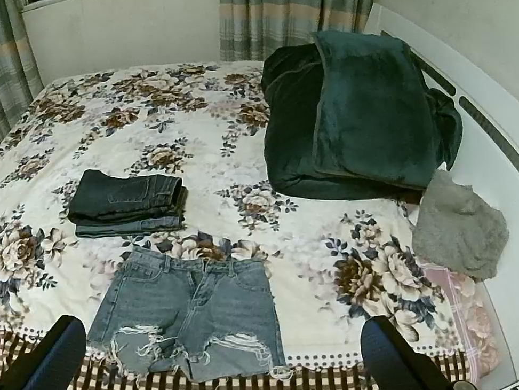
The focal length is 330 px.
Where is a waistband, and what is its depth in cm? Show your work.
Pixel: (144, 257)
Edge pixels: (129, 256), (248, 269)
Span in pixels = √((248 − 129)² + (269 − 256)²) = 120 px
Actual span ≈ 34.1 cm
Distance from the camera = focal length × actual span / span in pixels = 330 × 34.1 / 120 = 93.8 cm
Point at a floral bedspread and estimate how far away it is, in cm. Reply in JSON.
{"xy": [10, 269], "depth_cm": 87.4}
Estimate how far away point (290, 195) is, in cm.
107.8
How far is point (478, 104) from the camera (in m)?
0.858
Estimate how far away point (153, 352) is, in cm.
72.6
